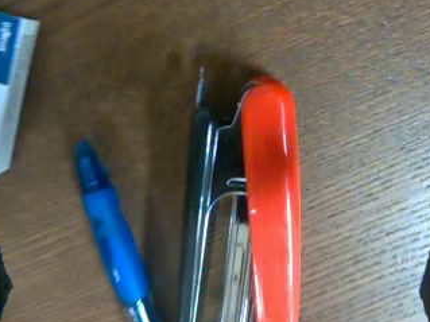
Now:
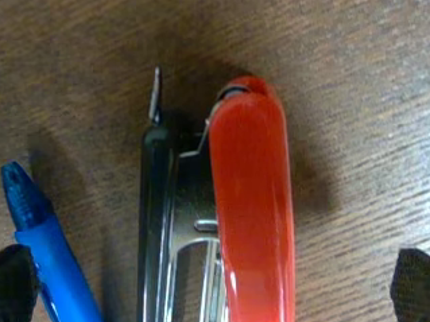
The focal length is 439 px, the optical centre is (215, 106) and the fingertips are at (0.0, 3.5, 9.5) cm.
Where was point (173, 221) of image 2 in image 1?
[211, 181]
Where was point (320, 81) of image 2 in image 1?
[315, 81]
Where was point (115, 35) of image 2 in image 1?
[165, 46]
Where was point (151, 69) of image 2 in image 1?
[193, 70]
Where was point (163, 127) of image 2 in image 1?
[207, 108]
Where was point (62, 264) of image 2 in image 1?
[117, 224]
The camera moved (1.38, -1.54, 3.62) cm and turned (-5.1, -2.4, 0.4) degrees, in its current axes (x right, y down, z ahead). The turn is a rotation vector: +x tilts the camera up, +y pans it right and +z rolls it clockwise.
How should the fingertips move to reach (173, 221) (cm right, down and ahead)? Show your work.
In image 1: (211, 181)
Lens distortion: small
Corrected for the turn = (211, 181) rotated by (5.1, 2.4, -0.4) degrees = (230, 141)
Disparity in y = 141 − 221 = -80 px
Pixels from centre = 141 − 106 = 35 px
Depth = (focal length × move down − pixels from centre × move ahead) / disparity = (439 × (-1.54) − 35 × 3.62) / (-80) = (-676.06 − 126.7) / (-80) = -802.76 / (-80) = 10.0 cm
Right of the camera = (x − centre x) × depth / focal length = (173 − 215) × 10.0 / 439 = -1.0 cm
Down from the camera = (y − centre y) × depth / focal length = (221 − 106) × 10.0 / 439 = 2.6 cm
Offset = (right, down, depth) − fingertips = (-1.0, 2.6, 10.0) − (0.0, 3.5, 9.5) = (-1.0, -0.9, 0.5) cm
Would the fingertips close on that exact spot? maybe
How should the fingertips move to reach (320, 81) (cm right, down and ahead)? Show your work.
In image 1: (315, 81)
Lens distortion: small
Corrected for the turn = (315, 81) rotated by (5.1, 2.4, -0.4) degrees = (335, 40)
Disparity in y = 40 − 81 = -41 px
Pixels from centre = 40 − 106 = -66 px
Depth = (focal length × move down − pixels from centre × move ahead) / disparity = (439 × (-1.54) − (-66) × 3.62) / (-41) = (-676.06 − (-238.92)) / (-41) = -437.14 / (-41) = 10.7 cm
Right of the camera = (x − centre x) × depth / focal length = (320 − 215) × 10.7 / 439 = 2.6 cm
Down from the camera = (y − centre y) × depth / focal length = (81 − 106) × 10.7 / 439 = -0.6 cm
Offset = (right, down, depth) − fingertips = (2.6, -0.6, 10.7) − (0.0, 3.5, 9.5) = (2.6, -4.1, 1.2) cm
Would the fingertips close on that exact spot? no
